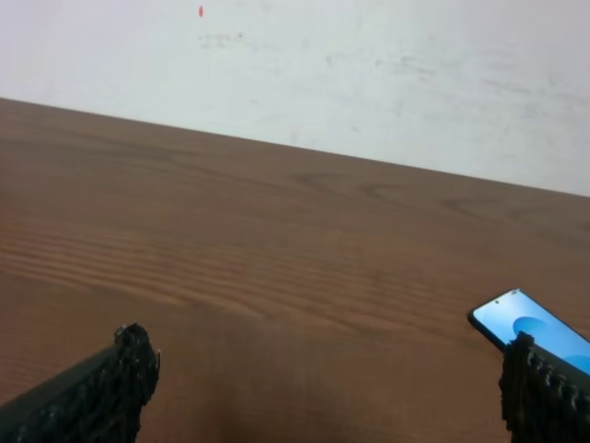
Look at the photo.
<question>When you look at this photo, can you tell me which of the two, point (146, 323) or point (78, 127), is positioned farther away from the camera that took it?</question>
<answer>point (78, 127)</answer>
<question>Next: depth of point (476, 207) minus depth of point (252, 254). Report lengths in mm. Number only.</question>
<answer>131</answer>
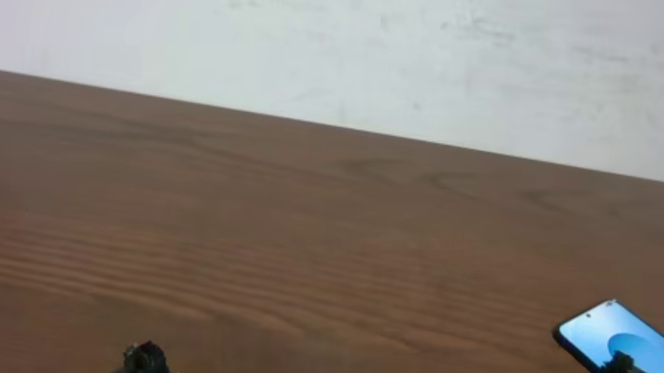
<question>When you look at this photo, can you tell me which of the two, point (224, 126) or point (157, 328), is positioned farther away from the camera that took it?</question>
<answer>point (224, 126)</answer>
<question>Next: depth of point (152, 46) minus depth of point (336, 305). Report lengths in mm. Number only.</question>
<answer>272</answer>
